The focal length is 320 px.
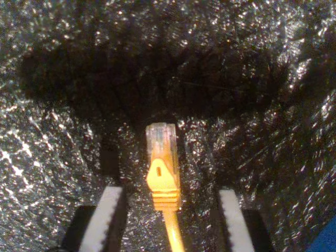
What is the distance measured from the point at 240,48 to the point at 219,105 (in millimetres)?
24

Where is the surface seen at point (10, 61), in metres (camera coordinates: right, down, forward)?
(-0.057, -0.023, 0.115)

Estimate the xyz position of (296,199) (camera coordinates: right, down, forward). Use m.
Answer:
(0.063, 0.038, 0.163)

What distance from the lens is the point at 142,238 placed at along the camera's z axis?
163mm

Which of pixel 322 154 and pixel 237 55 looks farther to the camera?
pixel 322 154

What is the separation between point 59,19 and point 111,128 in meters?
0.046

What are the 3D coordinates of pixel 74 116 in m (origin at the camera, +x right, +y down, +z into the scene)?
(-0.039, -0.003, 0.128)

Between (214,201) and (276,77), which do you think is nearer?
(276,77)

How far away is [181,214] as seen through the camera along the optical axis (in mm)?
159

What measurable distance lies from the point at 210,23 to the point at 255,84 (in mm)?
32

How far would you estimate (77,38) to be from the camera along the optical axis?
4.49 inches

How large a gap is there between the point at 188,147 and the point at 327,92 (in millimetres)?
63

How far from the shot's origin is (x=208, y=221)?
16.3cm

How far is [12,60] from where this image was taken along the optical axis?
0.377 ft

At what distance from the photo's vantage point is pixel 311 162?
0.154 meters

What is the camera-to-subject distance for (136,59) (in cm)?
12.0

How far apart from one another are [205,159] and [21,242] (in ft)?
0.318

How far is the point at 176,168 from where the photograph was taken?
13.6 cm

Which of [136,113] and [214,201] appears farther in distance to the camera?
[214,201]

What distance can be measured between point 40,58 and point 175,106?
2.12 inches

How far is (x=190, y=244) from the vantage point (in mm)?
169
